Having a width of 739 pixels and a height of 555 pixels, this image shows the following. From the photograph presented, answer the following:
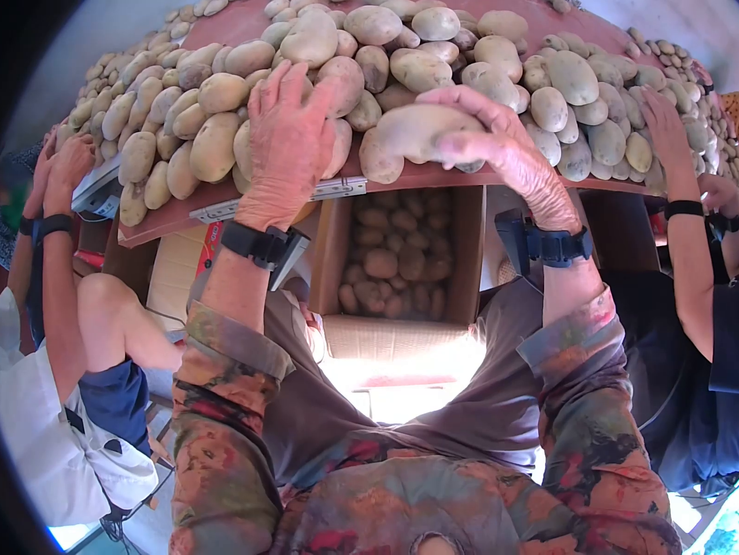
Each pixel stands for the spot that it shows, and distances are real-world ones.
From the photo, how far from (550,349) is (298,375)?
0.893 feet

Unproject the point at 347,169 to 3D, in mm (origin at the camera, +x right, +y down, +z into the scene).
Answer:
(-30, -132, 335)

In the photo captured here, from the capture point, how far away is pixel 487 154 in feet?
0.619

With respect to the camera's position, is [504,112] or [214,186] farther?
[214,186]

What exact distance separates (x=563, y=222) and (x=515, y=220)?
0.051 meters

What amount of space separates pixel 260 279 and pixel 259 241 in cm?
3.5

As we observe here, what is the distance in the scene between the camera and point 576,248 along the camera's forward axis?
0.658 feet

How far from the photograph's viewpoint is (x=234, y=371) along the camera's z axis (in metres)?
0.220

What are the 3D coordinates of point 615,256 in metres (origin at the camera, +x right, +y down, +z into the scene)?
(0.648, -0.063, 0.545)

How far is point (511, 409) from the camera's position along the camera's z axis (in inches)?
11.64

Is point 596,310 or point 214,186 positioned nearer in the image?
point 596,310

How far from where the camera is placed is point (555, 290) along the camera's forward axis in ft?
0.761

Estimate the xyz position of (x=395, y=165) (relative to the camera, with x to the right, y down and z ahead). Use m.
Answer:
(0.026, -0.124, 0.298)

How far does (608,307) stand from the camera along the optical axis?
201 millimetres

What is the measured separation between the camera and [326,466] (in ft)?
0.988

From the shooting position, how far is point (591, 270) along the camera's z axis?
0.205 meters

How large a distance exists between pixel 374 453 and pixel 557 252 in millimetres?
307

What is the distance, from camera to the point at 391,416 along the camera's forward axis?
61.7cm

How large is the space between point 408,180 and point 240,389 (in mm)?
308

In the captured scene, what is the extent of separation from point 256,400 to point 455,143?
0.933 ft
